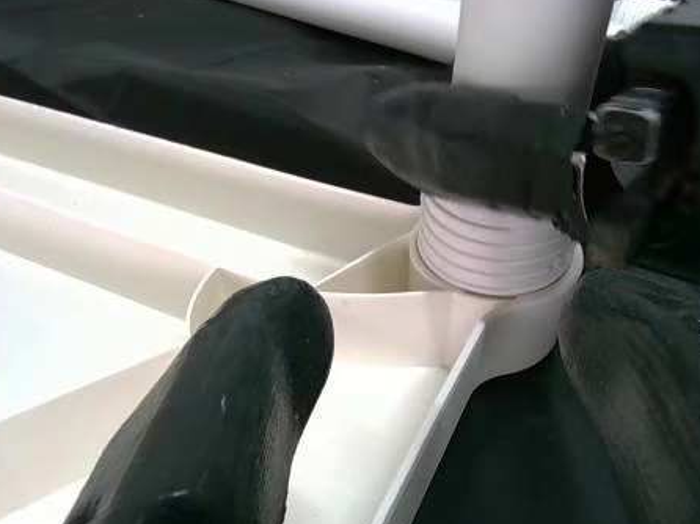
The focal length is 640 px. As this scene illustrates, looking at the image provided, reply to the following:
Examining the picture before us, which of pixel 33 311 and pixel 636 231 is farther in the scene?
pixel 33 311

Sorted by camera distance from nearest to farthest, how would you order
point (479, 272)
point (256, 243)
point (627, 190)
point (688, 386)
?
point (688, 386)
point (627, 190)
point (479, 272)
point (256, 243)

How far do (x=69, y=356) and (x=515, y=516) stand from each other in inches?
6.08

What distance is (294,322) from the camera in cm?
8.9

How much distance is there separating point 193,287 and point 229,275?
0.015 metres

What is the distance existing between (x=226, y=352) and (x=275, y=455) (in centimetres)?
1.3

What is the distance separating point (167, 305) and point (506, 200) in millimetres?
142

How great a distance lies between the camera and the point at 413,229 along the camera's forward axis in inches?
8.12

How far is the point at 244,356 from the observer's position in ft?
0.236

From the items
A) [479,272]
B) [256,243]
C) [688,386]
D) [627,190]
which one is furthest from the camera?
[256,243]

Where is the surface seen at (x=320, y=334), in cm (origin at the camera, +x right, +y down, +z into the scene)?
(-0.5, 1.1, 10.0)

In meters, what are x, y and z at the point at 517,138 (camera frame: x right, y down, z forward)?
(0.036, -0.026, 0.135)

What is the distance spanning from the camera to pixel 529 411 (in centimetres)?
22.0

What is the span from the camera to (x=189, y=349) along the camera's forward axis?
0.078m

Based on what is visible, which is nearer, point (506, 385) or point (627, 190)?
point (627, 190)

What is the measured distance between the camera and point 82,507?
2.42 inches

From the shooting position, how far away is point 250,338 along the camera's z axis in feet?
0.251

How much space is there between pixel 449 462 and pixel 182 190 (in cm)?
15.2

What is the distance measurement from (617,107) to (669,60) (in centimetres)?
1.8

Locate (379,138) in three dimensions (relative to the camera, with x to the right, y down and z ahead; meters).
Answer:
(0.008, -0.032, 0.168)

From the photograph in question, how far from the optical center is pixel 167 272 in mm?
234

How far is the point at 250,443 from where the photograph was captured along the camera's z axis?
64mm
